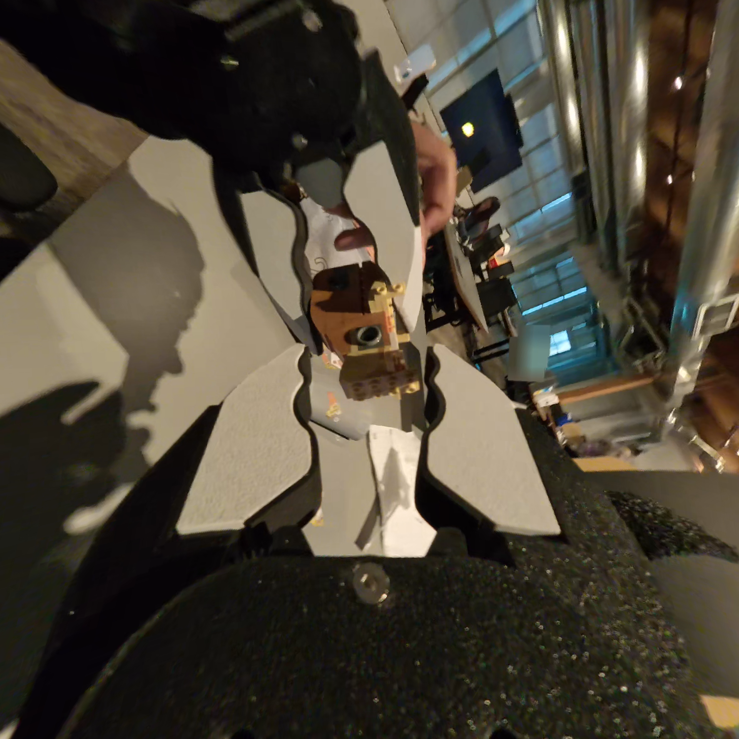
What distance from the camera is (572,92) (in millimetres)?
4791

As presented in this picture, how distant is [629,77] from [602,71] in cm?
67.4

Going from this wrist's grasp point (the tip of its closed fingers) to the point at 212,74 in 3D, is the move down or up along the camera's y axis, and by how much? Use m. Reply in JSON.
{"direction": "up", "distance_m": 0.121}

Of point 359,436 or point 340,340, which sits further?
point 359,436

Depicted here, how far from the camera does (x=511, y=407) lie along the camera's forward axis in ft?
0.305

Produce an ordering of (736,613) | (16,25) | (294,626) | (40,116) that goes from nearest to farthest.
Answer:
(294,626)
(16,25)
(736,613)
(40,116)

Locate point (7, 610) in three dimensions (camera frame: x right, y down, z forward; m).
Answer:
(-0.208, 0.139, 0.178)

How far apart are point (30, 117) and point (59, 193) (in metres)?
0.246

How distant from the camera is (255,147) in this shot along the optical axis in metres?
0.146

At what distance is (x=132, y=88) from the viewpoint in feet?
0.657

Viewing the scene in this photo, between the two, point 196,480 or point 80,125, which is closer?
point 196,480

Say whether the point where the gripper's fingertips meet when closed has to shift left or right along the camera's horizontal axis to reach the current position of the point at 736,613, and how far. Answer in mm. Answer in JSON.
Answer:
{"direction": "right", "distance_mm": 510}

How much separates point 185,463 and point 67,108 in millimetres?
1662

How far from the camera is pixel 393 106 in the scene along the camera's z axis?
13.8 centimetres

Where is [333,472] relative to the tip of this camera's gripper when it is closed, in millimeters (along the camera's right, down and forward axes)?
(-51, 154, 292)

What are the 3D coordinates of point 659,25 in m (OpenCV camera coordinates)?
(3.059, -3.628, 3.271)

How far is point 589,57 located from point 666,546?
6021 millimetres

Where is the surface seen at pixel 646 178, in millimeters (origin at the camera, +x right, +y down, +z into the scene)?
(4117, -2851, 4616)

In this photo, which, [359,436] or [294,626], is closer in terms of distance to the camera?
[294,626]

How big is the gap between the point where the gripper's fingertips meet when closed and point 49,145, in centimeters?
148.7

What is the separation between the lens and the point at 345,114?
0.138m

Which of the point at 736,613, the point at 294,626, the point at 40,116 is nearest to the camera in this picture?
the point at 294,626

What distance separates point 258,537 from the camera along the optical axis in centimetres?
6.4

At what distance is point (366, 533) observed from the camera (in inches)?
17.91

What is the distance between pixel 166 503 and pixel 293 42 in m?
0.178

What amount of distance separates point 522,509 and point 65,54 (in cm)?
36.2

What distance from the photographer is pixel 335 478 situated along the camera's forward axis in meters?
0.436
